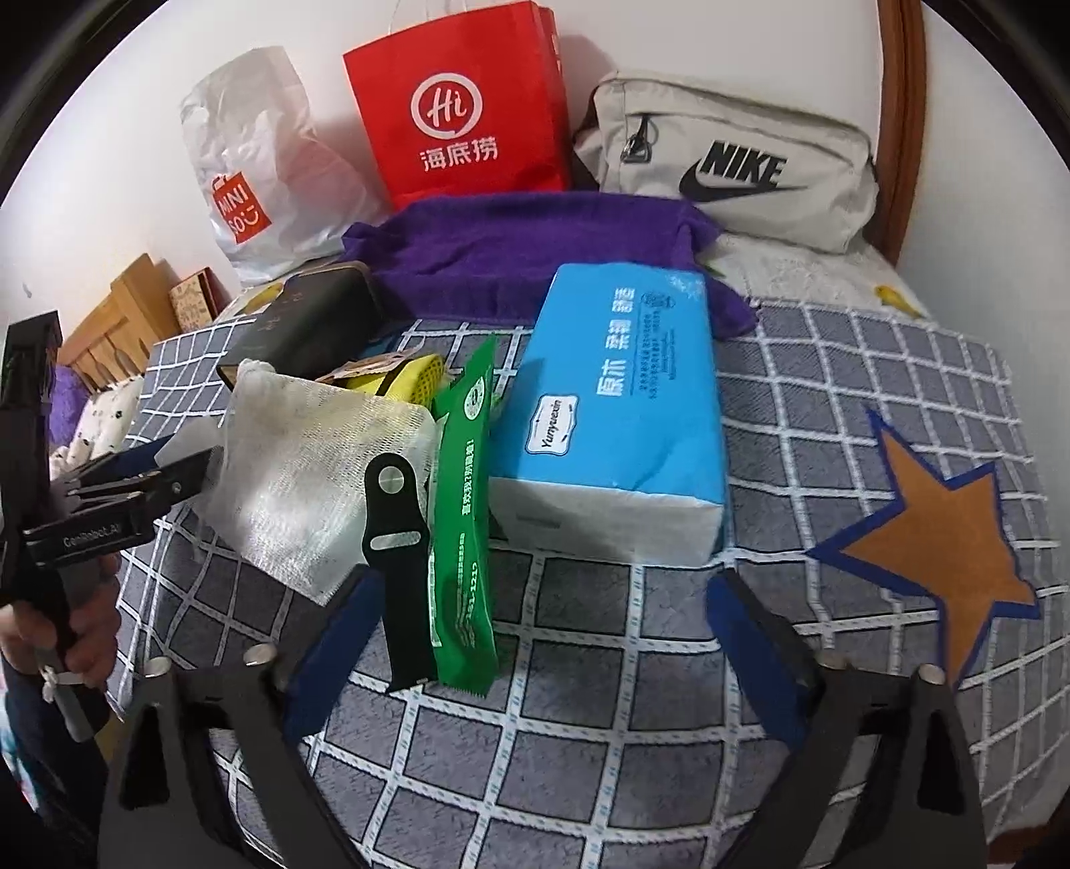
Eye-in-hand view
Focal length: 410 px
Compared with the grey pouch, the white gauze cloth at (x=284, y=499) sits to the left in the photo.
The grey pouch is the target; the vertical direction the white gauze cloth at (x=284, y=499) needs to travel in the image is up.
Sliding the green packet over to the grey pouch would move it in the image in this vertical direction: up.
